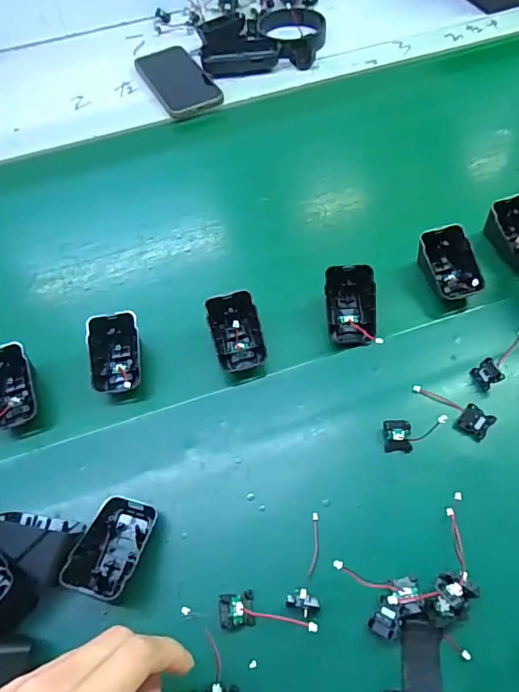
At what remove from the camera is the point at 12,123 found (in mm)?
639

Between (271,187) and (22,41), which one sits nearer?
(22,41)

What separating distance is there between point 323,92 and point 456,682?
88.4 centimetres

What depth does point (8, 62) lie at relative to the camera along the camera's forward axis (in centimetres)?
72.3

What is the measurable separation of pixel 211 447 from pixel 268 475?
0.052 m

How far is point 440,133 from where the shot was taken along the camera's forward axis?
3.008 ft

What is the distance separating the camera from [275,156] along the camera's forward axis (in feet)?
2.959

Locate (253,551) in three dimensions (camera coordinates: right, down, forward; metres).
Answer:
(-0.004, 0.153, 0.351)

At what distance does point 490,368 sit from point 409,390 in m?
0.066

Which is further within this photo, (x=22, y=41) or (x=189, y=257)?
(x=22, y=41)

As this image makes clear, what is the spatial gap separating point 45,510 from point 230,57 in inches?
24.91

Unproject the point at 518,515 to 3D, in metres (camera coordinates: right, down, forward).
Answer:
(0.189, 0.124, 0.344)

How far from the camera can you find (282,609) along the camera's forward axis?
1.081 feet

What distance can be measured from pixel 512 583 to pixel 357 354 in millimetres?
204

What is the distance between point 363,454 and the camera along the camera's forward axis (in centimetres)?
37.8

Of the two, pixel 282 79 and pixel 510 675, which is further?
pixel 282 79

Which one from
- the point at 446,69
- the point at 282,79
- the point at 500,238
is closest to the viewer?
the point at 500,238

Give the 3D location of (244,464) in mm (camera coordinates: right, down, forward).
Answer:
(-12, 95, 377)

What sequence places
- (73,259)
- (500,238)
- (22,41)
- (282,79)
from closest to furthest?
(500,238)
(73,259)
(282,79)
(22,41)

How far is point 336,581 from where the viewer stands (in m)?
0.335

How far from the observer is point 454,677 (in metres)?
0.305

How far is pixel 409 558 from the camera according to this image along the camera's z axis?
13.41 inches

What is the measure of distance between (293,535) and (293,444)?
0.224 ft
